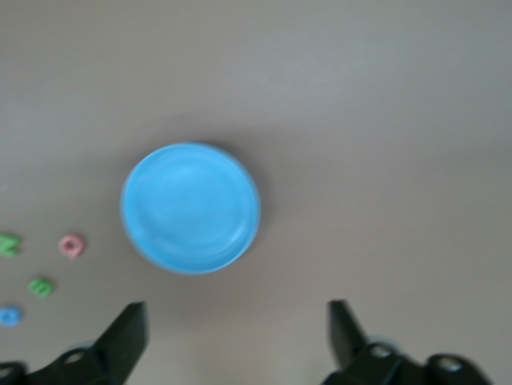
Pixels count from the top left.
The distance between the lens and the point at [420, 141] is 17.6 inches.
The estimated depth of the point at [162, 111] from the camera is 17.2 inches.
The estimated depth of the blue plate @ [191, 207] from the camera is 18.5 inches.
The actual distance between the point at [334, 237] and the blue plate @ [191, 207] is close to 9.0 inches.
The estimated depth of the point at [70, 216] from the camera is 18.9 inches.
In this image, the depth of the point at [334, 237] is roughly 19.2 inches.
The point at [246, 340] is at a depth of 21.3 inches.
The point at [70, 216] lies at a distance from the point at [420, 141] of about 21.4 inches.
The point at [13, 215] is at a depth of 18.8 inches.
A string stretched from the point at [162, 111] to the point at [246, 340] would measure 15.9 inches.
